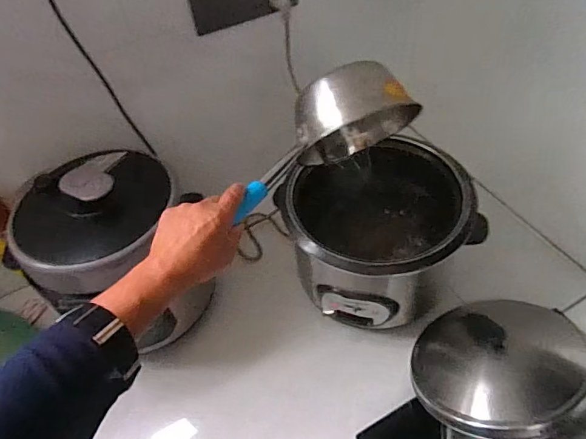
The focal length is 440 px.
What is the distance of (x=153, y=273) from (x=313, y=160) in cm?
32.4

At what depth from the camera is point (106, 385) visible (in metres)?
0.39

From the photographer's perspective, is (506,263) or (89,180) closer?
(89,180)

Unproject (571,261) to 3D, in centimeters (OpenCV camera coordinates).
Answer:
(53.5, 8.1, 84.3)

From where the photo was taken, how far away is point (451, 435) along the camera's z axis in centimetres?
65.5

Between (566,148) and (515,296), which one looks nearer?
(566,148)

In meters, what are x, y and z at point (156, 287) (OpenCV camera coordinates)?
(-0.130, 0.065, 0.418)

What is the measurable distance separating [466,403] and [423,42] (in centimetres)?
72.0

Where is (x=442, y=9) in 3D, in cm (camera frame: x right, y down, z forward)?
(30.6, -43.0, 89.8)

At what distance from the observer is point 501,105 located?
88.0 centimetres

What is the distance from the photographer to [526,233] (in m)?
0.89

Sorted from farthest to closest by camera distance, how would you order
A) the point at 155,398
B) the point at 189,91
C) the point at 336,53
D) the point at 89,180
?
the point at 336,53 > the point at 189,91 > the point at 155,398 > the point at 89,180

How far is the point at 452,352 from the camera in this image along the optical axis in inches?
28.03

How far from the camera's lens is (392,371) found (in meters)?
0.74

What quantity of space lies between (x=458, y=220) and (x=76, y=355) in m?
0.53

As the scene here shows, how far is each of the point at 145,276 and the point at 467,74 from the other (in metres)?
0.80

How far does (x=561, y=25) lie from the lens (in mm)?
751

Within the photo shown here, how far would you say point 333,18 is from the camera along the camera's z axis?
3.149ft

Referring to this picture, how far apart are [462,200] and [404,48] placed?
0.46 meters

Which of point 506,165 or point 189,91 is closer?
point 189,91

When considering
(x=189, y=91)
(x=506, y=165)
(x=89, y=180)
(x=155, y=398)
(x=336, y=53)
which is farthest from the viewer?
(x=336, y=53)

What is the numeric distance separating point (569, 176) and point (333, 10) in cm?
58.0

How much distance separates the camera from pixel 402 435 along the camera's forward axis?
2.213 ft
